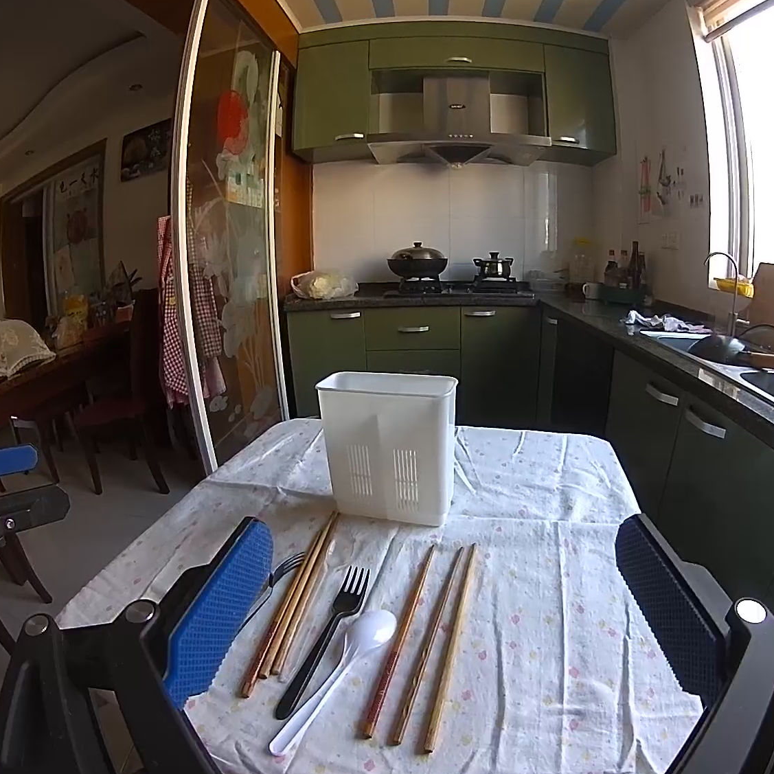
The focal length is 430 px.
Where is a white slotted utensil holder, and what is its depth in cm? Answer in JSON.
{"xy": [389, 446], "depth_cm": 43.6}
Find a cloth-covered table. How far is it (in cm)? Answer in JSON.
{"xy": [553, 627], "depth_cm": 31.9}
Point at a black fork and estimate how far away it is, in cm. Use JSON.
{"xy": [327, 637], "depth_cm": 30.9}
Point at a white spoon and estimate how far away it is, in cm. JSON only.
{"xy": [340, 675], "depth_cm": 27.2}
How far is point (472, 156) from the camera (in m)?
2.011
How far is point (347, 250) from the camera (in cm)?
240.8
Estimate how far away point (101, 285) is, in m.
2.383
